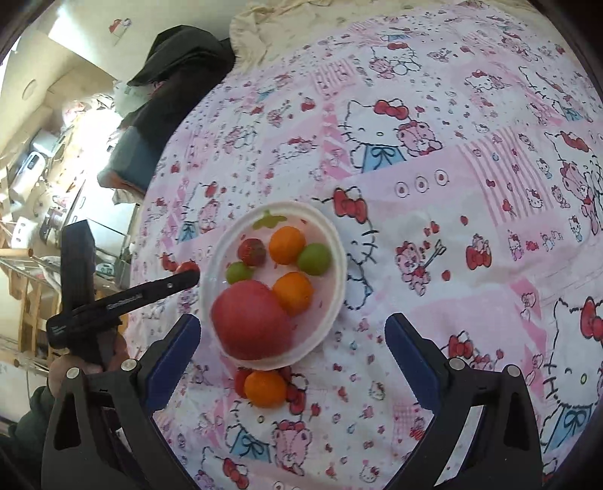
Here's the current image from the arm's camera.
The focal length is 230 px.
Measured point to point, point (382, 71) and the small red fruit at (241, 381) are 48.8 centimetres apart.
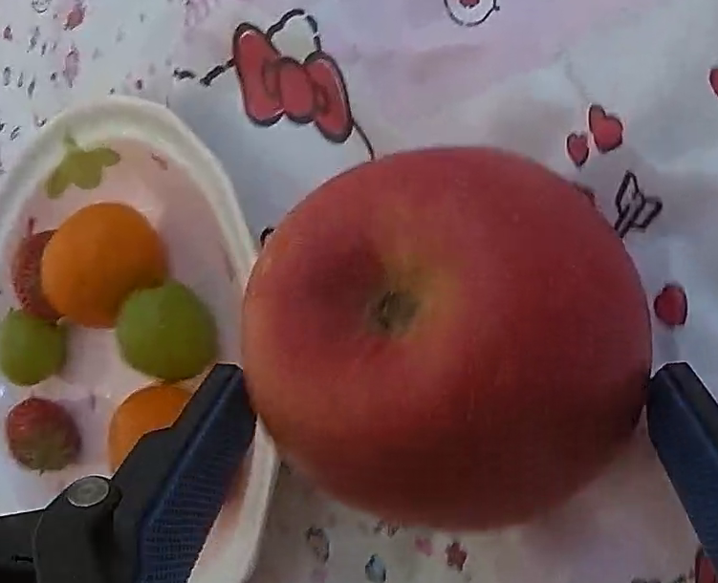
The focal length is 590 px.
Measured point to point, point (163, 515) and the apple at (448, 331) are 5.1 centimetres apart.
